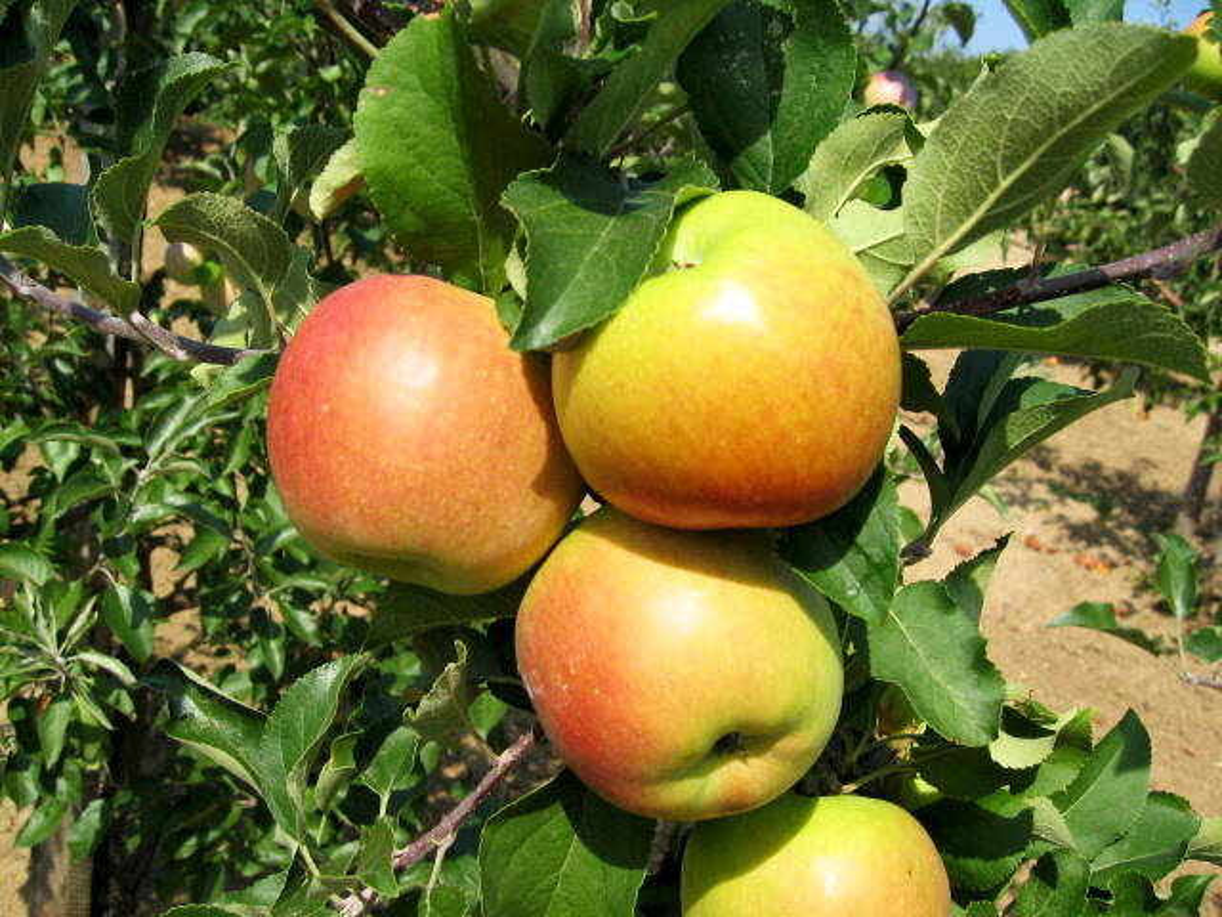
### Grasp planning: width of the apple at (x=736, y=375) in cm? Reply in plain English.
Around 7.6 centimetres, I'd say.

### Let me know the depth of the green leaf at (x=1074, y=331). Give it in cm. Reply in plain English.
It's roughly 32.2 centimetres from the lens.

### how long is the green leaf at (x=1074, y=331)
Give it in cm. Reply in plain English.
That's around 6.7 centimetres.

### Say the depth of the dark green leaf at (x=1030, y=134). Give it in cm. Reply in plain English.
Somewhere near 32.0 centimetres.

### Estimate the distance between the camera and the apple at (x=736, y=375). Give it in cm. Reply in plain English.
It's roughly 31.0 centimetres from the lens.

